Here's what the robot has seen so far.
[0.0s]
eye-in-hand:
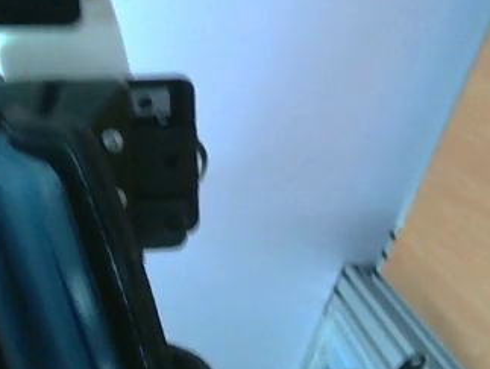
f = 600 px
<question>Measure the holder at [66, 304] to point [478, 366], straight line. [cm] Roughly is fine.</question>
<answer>Approximately 61cm.</answer>
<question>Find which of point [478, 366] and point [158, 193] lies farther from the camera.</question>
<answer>Point [478, 366].</answer>
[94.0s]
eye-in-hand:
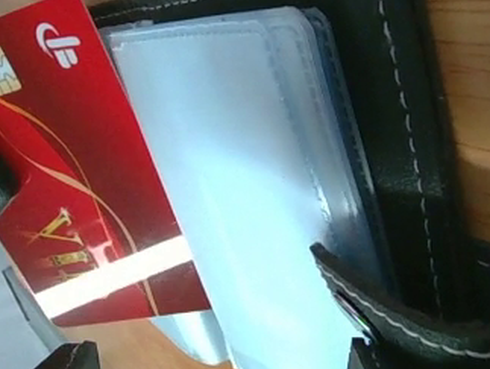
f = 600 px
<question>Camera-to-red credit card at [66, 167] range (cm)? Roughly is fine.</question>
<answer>Approximately 14cm.</answer>
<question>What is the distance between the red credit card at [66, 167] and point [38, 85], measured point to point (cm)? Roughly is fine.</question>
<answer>Approximately 2cm.</answer>
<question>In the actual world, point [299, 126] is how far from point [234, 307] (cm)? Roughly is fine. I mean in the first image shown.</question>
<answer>Approximately 29cm.</answer>
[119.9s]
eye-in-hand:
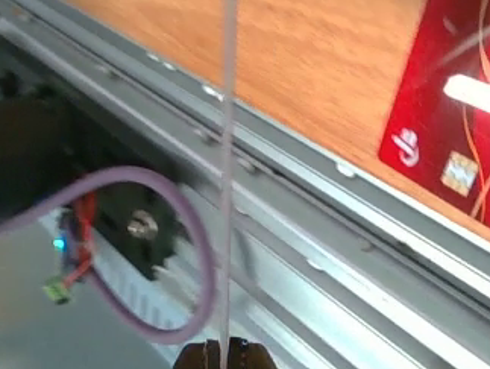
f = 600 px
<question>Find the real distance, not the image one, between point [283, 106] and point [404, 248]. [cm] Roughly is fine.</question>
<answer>Approximately 6cm.</answer>
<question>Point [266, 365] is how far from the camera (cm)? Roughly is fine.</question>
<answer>Approximately 8cm.</answer>
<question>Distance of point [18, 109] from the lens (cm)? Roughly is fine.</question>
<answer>Approximately 31cm.</answer>
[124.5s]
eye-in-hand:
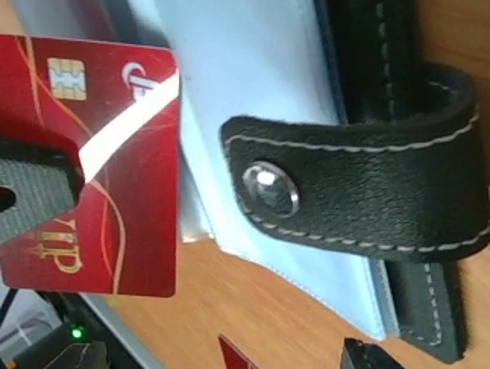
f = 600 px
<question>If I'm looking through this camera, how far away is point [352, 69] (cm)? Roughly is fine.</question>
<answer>Approximately 9cm.</answer>
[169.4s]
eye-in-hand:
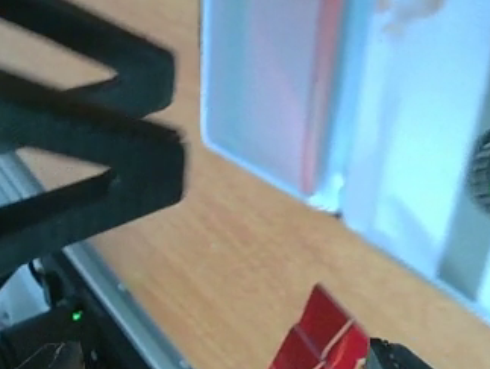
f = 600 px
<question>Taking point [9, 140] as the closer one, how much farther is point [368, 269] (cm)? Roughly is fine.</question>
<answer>Approximately 10cm.</answer>
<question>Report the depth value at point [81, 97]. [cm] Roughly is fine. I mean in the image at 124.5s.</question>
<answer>Approximately 14cm.</answer>
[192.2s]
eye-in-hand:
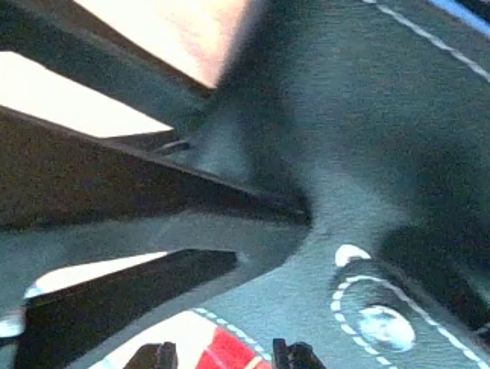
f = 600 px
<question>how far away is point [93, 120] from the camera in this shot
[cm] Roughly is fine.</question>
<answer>Approximately 20cm.</answer>
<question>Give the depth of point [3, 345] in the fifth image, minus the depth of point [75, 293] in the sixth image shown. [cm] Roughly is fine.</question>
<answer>29cm.</answer>
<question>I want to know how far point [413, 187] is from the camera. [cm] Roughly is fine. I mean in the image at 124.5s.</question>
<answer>Approximately 8cm.</answer>
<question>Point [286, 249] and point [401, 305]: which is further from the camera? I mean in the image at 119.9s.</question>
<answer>Point [286, 249].</answer>
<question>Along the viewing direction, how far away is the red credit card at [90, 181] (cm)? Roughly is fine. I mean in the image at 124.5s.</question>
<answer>Approximately 16cm.</answer>
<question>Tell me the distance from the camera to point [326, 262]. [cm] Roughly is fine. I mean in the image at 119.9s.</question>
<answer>Approximately 22cm.</answer>
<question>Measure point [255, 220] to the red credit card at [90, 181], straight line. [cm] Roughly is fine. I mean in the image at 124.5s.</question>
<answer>Approximately 8cm.</answer>
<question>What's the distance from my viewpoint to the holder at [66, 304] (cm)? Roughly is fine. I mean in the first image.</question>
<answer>Approximately 9cm.</answer>
